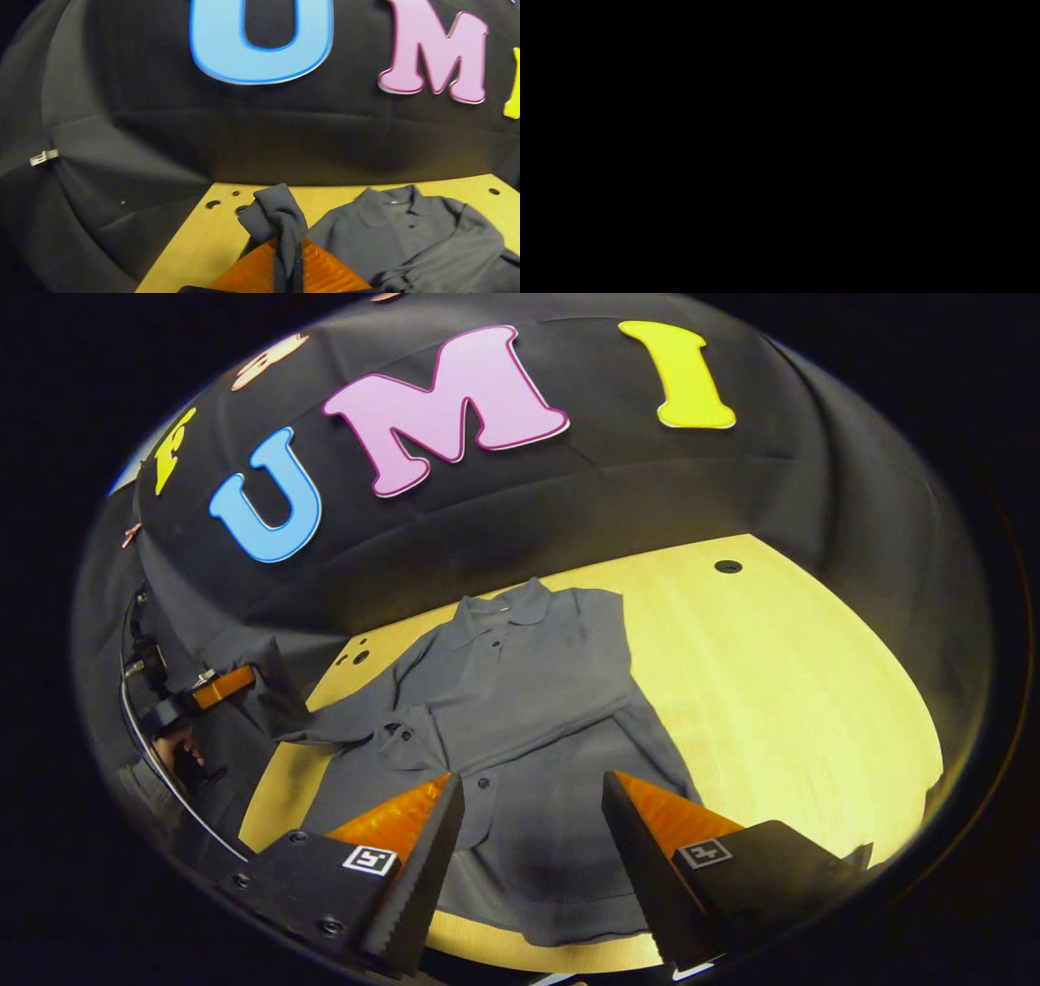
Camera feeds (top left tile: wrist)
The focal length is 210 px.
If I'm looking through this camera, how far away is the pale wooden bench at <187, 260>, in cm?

The depth is 34.9 centimeters.

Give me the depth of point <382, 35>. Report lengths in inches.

Depth: 12.2 inches.

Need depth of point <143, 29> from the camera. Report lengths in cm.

36.7 centimeters.

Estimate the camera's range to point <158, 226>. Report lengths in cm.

I'd say 57.6 centimeters.

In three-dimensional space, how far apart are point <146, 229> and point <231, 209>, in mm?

Approximately 326 millimeters.

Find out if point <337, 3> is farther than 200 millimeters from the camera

yes

